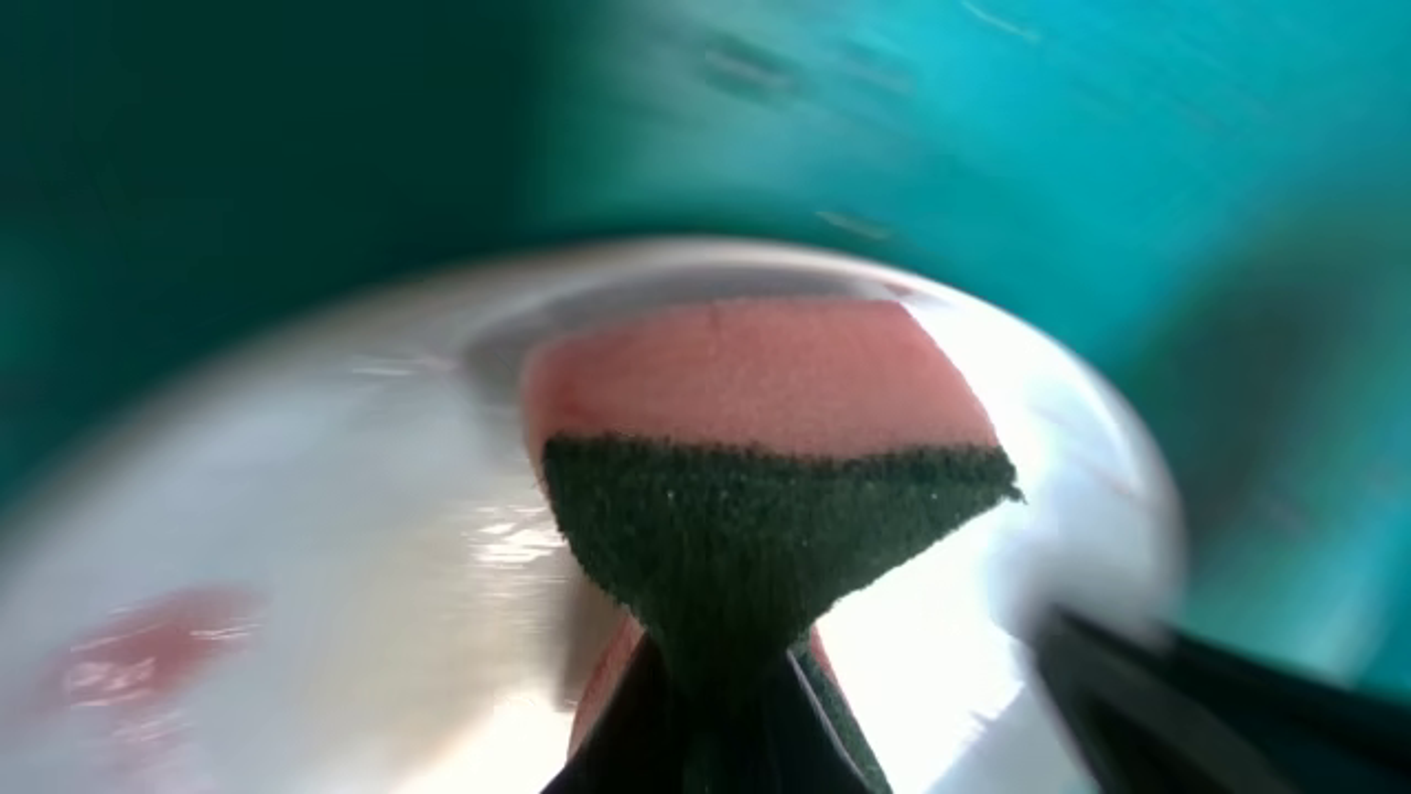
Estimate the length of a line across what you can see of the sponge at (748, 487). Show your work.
True size ~ 5.1 cm
Edges: (523, 385), (906, 560)
Apparent size = sqrt((906 - 523)**2 + (560 - 385)**2) = 421 px
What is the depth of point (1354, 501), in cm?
15.7
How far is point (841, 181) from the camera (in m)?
0.09
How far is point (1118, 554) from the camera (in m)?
0.15
